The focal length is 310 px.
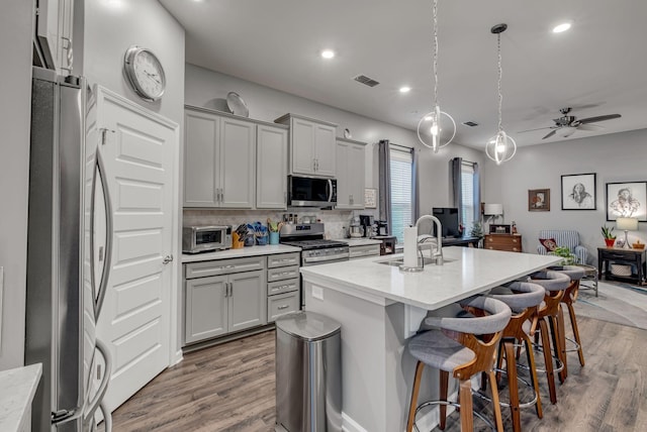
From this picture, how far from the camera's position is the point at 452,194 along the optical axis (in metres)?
7.54

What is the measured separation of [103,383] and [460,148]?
8318 mm

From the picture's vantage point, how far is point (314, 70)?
3.78 metres

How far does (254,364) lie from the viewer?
2.80 metres

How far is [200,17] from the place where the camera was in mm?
2777

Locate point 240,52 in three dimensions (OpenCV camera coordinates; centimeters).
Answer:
(-92, -179, 339)

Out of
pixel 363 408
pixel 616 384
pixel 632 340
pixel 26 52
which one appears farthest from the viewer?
pixel 632 340

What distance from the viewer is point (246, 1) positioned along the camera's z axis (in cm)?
258

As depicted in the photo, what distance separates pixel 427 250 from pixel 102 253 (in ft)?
8.63

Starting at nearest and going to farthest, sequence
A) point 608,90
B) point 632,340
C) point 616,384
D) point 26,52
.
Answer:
point 26,52 < point 616,384 < point 632,340 < point 608,90

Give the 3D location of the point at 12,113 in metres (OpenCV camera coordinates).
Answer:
(-0.78, -0.26, 0.78)

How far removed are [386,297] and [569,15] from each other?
3054 millimetres

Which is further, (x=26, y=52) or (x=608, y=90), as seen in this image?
(x=608, y=90)

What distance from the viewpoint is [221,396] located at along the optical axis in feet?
7.57

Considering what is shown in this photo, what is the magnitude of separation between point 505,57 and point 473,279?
9.35 ft

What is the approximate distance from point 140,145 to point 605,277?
8.59 meters

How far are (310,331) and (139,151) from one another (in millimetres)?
1809

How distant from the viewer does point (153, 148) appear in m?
2.46

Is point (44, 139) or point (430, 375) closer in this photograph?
point (44, 139)

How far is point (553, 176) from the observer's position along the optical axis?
745cm

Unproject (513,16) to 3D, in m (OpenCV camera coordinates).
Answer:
(1.68, -1.77, 2.73)

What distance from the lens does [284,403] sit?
6.12 feet

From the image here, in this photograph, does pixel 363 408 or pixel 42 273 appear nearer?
pixel 42 273
